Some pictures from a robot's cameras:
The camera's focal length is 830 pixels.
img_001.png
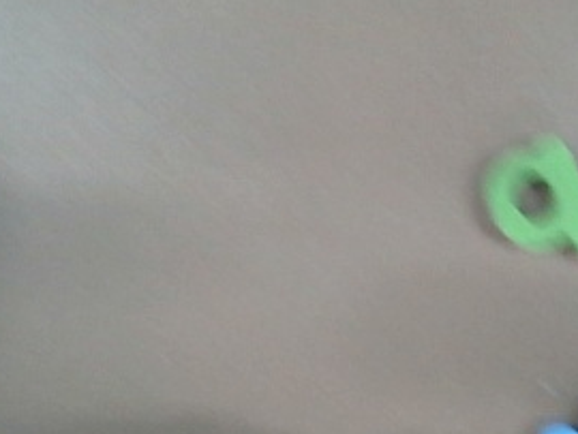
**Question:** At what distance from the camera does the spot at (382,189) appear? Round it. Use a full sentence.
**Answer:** Along the camera's viewing axis, the spot at (382,189) is 21 cm out.

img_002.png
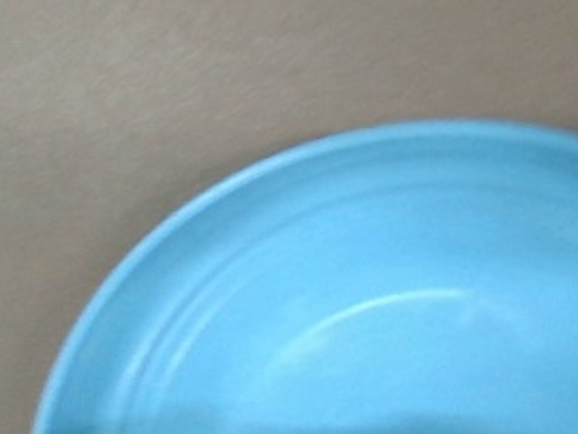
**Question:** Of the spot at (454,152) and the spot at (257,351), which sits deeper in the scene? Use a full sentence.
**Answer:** Depth comparison of the spot at (454,152) and the spot at (257,351): the farther is the spot at (257,351).

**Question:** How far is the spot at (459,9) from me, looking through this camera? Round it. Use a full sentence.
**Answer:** The spot at (459,9) lies at roughly 19 cm from the camera.

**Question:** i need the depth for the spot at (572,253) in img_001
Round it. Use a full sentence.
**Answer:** The spot at (572,253) in img_001 is at a depth of 21 cm.

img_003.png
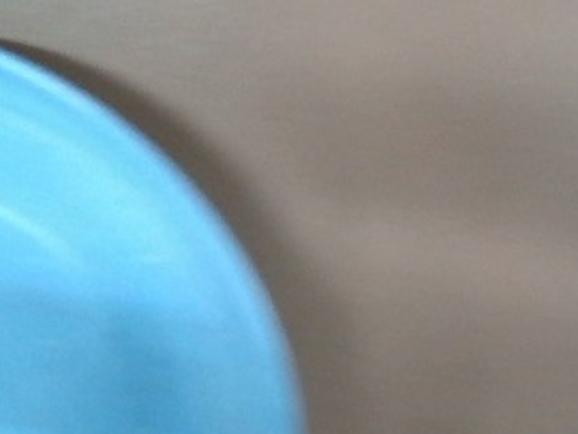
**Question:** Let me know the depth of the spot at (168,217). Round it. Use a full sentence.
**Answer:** From the viewpoint of this photo, the spot at (168,217) is 20 cm away.

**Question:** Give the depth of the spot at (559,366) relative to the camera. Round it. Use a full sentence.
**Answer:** The distance between the camera and the spot at (559,366) comes out to 21 cm.

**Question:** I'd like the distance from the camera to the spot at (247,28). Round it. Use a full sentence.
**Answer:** Measured from the camera, the spot at (247,28) is 20 cm away.

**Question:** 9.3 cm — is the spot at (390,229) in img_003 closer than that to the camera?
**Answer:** Nope.

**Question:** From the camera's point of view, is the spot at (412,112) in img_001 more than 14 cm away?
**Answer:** Yep.

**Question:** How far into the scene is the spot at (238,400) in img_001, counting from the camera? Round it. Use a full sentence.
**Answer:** The photo places the spot at (238,400) in img_001 at a depth of 22 cm.

